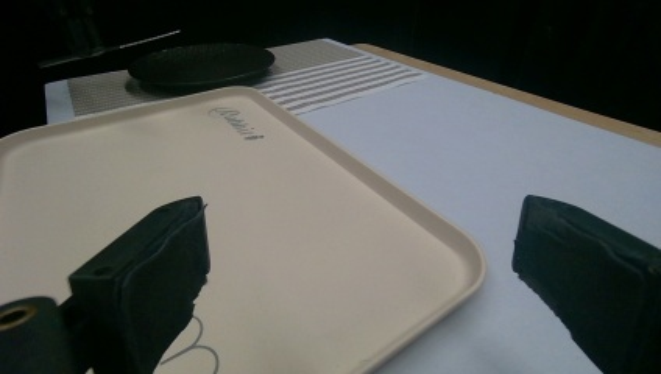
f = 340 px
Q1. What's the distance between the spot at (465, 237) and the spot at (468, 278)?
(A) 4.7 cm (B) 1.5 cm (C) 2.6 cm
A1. C

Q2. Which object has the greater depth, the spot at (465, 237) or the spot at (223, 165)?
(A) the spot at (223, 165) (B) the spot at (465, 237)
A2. A

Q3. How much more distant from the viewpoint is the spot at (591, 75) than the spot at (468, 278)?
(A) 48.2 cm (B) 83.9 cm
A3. B

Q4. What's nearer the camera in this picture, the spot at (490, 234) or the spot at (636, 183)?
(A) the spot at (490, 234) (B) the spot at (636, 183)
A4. A

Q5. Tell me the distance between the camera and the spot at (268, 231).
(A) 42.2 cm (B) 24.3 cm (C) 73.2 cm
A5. B

